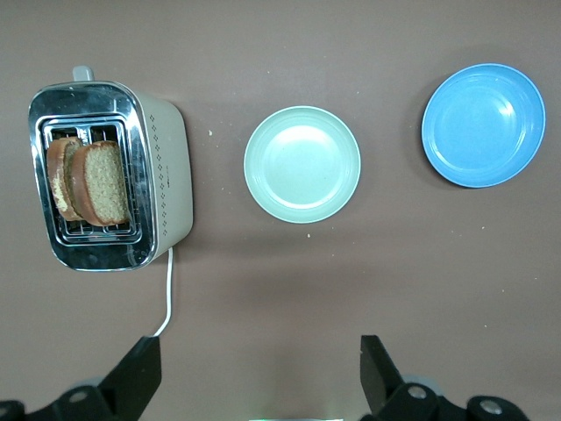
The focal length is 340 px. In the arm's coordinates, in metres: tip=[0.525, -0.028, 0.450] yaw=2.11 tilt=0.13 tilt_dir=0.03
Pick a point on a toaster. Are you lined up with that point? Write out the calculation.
Toaster: at (92, 110)
Going straight down, the gripper lands at: (294, 197)
Offset right in the picture: about -0.244 m
Offset up in the picture: about 0.141 m
Picture right, in the arm's axes = (cos(yaw), sin(yaw)) = (cos(2.11), sin(2.11)) = (-0.513, 0.858)
Picture up, in the arm's axes = (-sin(yaw), cos(yaw)) = (-0.858, -0.513)
Move = offset right * picture right + offset up * picture up = -0.244 * (-0.513, 0.858) + 0.141 * (-0.858, -0.513) = (0.004, -0.282) m
New position = tip + move = (0.525, -0.028) + (0.004, -0.282) = (0.529, -0.310) m
Distance to move = sqrt(0.004^2 + (-0.282)^2) = 0.282 m
Lined up (within 0.02 m)? 0.282 >= 0.02, so no
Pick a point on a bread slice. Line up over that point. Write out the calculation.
Bread slice: at (98, 177)
Going straight down, the gripper lands at: (294, 197)
Offset right in the picture: about -0.231 m
Offset up in the picture: about 0.059 m
Picture right, in the arm's axes = (cos(yaw), sin(yaw)) = (cos(2.11), sin(2.11)) = (-0.513, 0.858)
Picture up, in the arm's axes = (-sin(yaw), cos(yaw)) = (-0.858, -0.513)
Move = offset right * picture right + offset up * picture up = -0.231 * (-0.513, 0.858) + 0.059 * (-0.858, -0.513) = (0.068, -0.228) m
New position = tip + move = (0.525, -0.028) + (0.068, -0.228) = (0.593, -0.256) m
Distance to move = sqrt(0.068^2 + (-0.228)^2) = 0.238 m
Lined up to begin with (within 0.02 m)? 0.238 >= 0.02, so no
